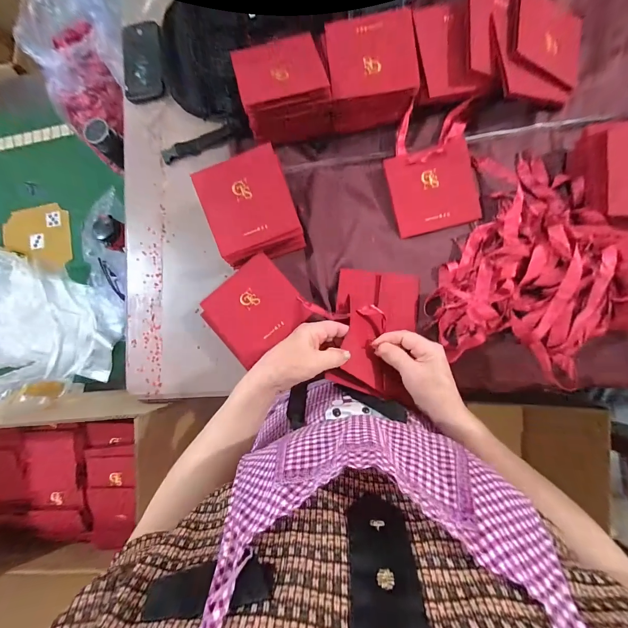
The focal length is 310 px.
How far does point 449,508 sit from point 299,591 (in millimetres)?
108

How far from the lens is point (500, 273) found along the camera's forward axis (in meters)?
0.471

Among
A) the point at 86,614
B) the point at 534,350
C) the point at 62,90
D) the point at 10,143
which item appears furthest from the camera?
the point at 10,143

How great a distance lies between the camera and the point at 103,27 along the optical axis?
2.083 feet

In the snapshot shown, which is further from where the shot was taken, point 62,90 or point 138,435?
point 62,90

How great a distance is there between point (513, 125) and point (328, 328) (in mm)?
510

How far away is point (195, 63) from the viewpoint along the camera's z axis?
1.900 ft

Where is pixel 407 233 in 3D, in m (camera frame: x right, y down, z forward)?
(0.166, -0.142, 0.539)

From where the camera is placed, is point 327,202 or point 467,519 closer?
point 467,519

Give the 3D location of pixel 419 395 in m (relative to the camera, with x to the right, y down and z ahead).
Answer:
(0.124, 0.095, 0.356)

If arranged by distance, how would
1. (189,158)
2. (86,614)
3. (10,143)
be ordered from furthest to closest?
(10,143)
(189,158)
(86,614)

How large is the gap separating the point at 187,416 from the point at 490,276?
0.597 m

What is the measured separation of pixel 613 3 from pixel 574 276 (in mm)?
570

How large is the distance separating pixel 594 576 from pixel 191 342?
0.568 metres

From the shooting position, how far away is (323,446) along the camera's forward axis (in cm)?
24.1

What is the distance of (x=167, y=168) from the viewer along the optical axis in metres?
0.600

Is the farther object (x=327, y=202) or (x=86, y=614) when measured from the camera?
(x=327, y=202)

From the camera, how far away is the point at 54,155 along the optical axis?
1032 millimetres

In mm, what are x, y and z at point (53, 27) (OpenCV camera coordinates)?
(-593, -653, 695)

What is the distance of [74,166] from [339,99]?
1.049 metres

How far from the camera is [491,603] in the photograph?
160 millimetres

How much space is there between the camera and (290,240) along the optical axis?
0.537m

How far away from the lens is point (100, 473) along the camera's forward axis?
732 mm
